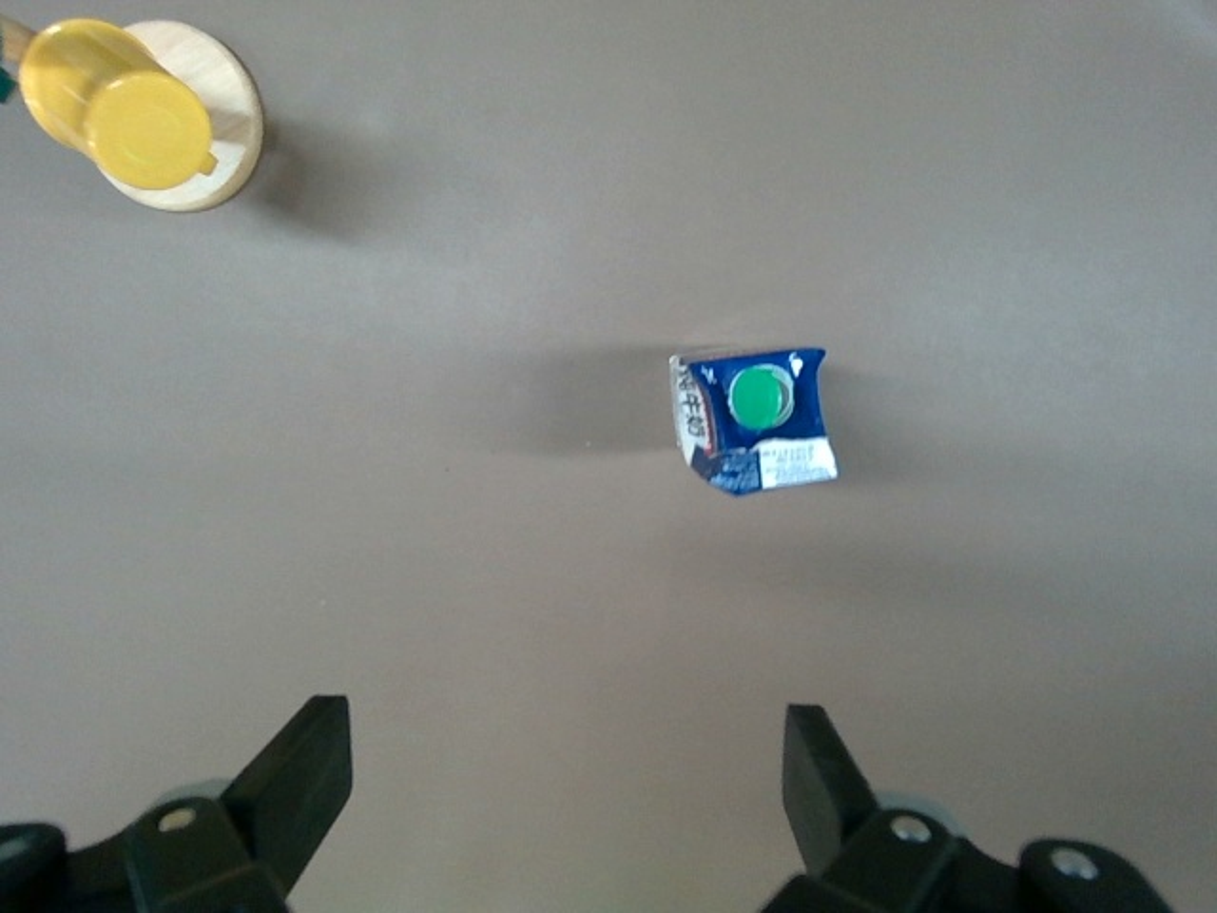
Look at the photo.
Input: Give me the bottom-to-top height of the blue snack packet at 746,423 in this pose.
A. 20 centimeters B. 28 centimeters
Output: A. 20 centimeters
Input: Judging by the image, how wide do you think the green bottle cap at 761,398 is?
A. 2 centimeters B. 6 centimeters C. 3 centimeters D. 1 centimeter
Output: C. 3 centimeters
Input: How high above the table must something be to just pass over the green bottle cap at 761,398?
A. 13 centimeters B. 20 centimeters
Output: B. 20 centimeters
